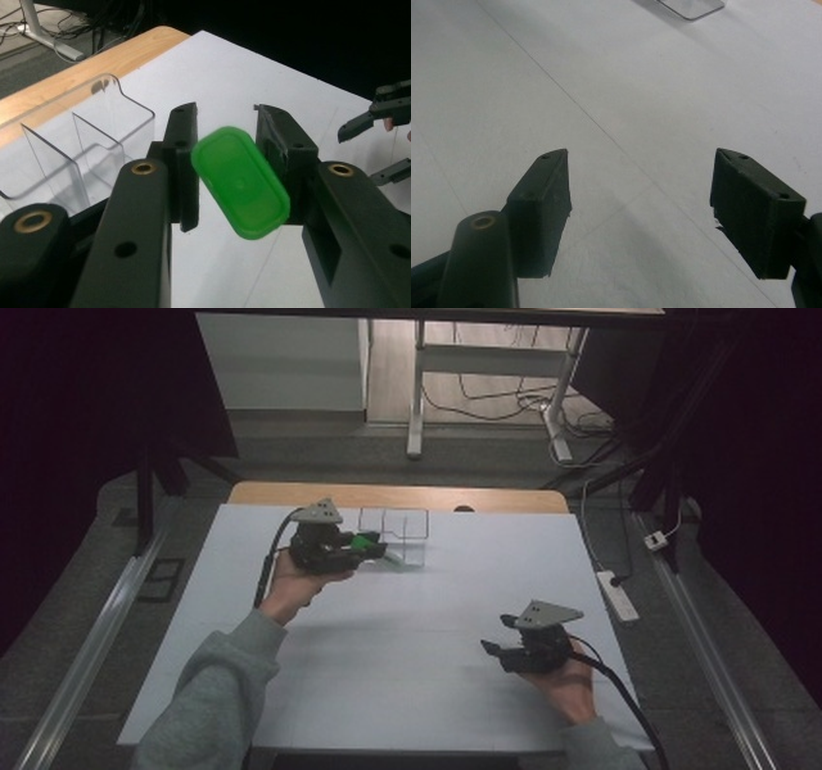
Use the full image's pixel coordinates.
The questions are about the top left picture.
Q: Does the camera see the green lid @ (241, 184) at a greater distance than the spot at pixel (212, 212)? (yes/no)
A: no
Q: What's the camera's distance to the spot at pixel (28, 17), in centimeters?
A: Roughly 154.5 cm.
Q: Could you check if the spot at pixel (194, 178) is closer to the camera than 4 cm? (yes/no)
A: no
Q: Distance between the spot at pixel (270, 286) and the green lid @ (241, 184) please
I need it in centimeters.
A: Close to 20.1 cm.
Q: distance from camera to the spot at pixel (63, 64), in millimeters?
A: Around 1538 mm.
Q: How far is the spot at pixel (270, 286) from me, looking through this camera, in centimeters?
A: 24.3 cm or so.
